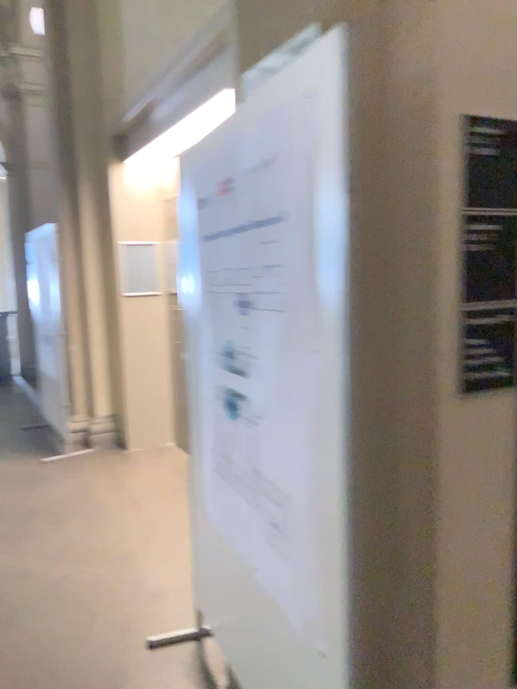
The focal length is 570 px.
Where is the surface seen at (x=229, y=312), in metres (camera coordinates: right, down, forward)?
(-0.09, -0.09, 1.75)

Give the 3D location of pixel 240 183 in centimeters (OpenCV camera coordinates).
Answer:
(-6, -44, 159)

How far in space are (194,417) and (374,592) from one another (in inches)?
38.1

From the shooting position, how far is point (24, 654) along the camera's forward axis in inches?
90.1

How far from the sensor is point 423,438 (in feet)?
4.63

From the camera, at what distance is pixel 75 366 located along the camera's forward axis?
16.2 ft

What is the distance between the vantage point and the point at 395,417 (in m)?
1.47

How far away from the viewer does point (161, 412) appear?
4.99 metres

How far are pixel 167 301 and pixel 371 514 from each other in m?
3.66

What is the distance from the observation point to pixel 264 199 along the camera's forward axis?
143 centimetres

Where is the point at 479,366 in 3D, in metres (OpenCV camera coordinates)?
(0.53, 0.06, 1.39)

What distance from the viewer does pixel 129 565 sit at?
9.71ft

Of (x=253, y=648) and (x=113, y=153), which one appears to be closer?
(x=253, y=648)

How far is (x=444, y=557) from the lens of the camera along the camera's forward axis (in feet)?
4.59

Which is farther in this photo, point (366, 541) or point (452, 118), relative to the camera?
point (366, 541)

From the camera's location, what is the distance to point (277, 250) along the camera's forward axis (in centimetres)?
138

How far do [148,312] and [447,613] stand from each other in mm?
3883

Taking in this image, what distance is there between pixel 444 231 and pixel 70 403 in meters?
4.23

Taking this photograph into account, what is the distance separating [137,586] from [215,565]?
0.87 metres

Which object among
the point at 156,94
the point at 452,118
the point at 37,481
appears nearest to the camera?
the point at 452,118

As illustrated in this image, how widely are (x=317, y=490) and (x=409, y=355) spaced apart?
0.41 metres

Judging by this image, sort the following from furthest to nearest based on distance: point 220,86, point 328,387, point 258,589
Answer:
1. point 220,86
2. point 258,589
3. point 328,387
